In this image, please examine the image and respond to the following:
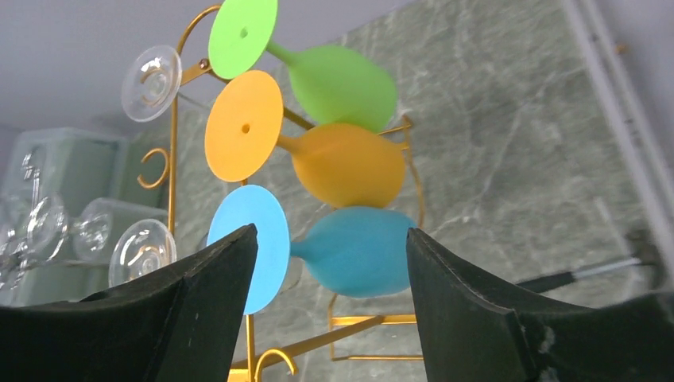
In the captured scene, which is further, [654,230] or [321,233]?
[654,230]

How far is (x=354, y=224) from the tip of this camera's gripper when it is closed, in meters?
0.116

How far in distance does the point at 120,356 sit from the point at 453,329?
70 mm

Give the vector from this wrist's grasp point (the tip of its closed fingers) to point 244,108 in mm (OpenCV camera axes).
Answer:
(-61, -73, 82)

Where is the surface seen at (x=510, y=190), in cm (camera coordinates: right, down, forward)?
(22.6, 0.2, 46.4)

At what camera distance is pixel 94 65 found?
0.656 meters

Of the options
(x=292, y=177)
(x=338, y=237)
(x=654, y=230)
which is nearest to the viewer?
(x=338, y=237)

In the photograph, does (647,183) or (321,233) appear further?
(647,183)

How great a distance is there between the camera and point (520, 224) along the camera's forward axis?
0.449 metres

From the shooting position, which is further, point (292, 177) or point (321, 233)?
point (292, 177)

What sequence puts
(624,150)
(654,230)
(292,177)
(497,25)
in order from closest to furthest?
1. (654,230)
2. (624,150)
3. (497,25)
4. (292,177)

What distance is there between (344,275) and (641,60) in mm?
469

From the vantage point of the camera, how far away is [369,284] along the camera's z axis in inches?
10.56

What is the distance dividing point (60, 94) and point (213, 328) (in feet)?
2.856

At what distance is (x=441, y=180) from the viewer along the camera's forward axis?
20.00 inches

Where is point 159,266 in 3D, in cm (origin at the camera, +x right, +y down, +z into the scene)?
(-13.5, 5.6, 25.2)

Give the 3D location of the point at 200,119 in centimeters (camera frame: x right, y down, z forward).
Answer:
(-32.3, -15.7, 77.8)

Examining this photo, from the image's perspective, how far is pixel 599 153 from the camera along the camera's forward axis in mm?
427

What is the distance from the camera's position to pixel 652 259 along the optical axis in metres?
0.380

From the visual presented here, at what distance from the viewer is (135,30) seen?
0.588 m

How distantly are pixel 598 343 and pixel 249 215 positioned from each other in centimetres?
18.8

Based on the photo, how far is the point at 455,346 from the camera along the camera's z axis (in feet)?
0.270

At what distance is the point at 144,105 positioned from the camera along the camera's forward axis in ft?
0.960

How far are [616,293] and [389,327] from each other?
28.0 cm

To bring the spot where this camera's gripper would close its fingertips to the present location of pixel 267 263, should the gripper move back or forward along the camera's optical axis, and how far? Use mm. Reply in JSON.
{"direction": "forward", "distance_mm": 44}

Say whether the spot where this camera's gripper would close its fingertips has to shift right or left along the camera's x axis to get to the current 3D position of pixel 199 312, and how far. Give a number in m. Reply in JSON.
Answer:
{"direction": "left", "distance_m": 0.032}

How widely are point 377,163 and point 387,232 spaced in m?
0.065
